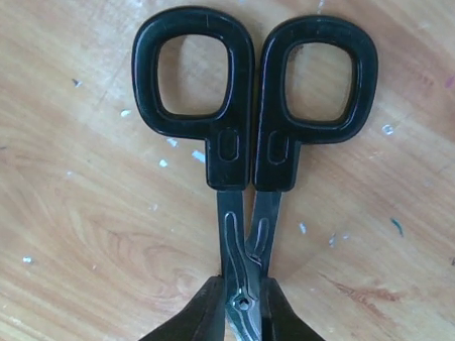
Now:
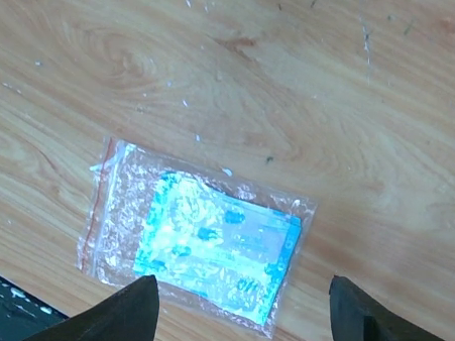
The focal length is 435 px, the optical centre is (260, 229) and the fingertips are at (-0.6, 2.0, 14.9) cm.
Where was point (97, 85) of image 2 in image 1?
[130, 303]
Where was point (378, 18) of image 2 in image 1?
out of view
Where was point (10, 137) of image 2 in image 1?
out of view
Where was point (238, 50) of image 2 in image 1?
[368, 303]
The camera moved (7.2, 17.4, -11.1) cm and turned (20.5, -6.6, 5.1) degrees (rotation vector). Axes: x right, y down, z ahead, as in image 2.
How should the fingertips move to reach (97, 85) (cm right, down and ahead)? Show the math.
Match in image 1: (130, 303)
Lens distortion: small
Without the rotation = (130, 303) rotated by (-20.5, 6.6, -5.1) degrees = (184, 488)
Parallax in y = 488 − 85 = 403 px
Pixels from centre = 488 − 229 = 259 px
Depth = (focal length × move down − pixels from centre × move ahead) / parallax = (435 × 17.4 − 259 × (-11.1)) / 403 = (7569 − (-2874.9)) / 403 = 10443.9 / 403 = 25.9 cm
Right of the camera = (x − centre x) × depth / focal length = (97 − 260) × 25.9 / 435 = -9.7 cm
Down from the camera = (y − centre y) × depth / focal length = (85 − 229) × 25.9 / 435 = -8.6 cm
Offset = (right, down, depth) − fingertips = (-9.7, -8.6, 25.9) − (-0.6, 2.0, 14.9) = (-9.1, -10.6, 11.0) cm
Is that point where the fingertips would close? no
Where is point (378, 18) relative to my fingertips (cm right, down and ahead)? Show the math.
Match in image 1: out of view, so can't triangulate
Depth by eye ≈ 22.9 cm
Right of the camera = (x − centre x) × depth / focal length = (378 − 260) × 22.9 / 435 = 6.2 cm
Down from the camera = (y − centre y) × depth / focal length = (18 − 229) × 22.9 / 435 = -11.1 cm
Offset = (right, down, depth) − fingertips = (6.2, -11.1, 22.9) − (-0.6, 2.0, 14.9) = (6.8, -13.1, 8.0) cm
Is that point where the fingertips would close? no
